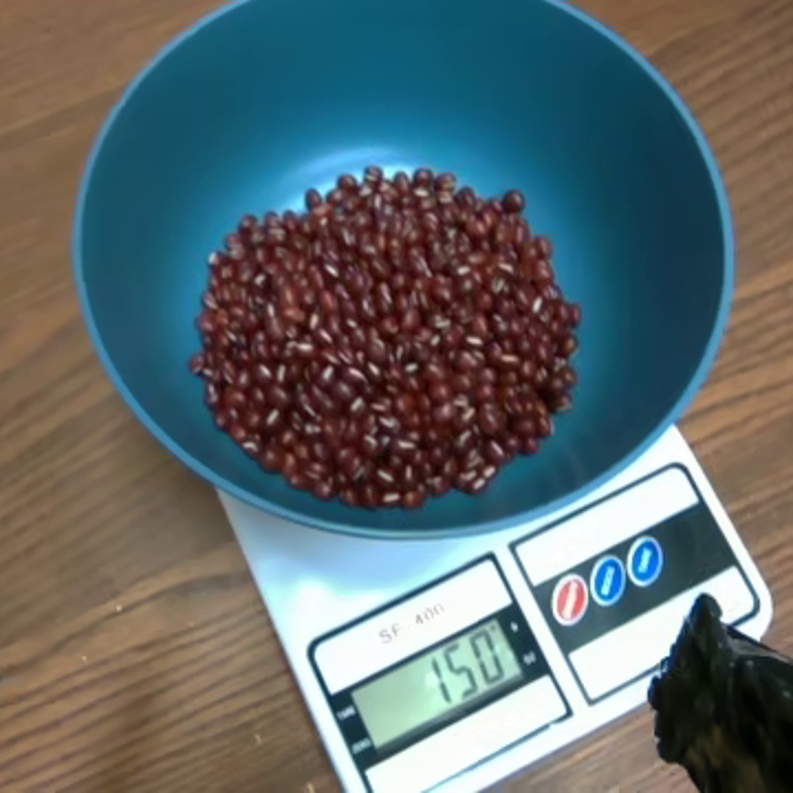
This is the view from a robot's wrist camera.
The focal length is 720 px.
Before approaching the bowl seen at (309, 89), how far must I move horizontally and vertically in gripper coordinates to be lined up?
1.0 cm left and 6.0 cm up.

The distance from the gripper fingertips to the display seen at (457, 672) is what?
14.5 cm.

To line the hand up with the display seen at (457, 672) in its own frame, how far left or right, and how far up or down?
3.8 cm right and 10.4 cm down.

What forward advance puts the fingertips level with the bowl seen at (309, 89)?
18.6 cm.

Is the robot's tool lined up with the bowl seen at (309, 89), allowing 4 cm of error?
No.

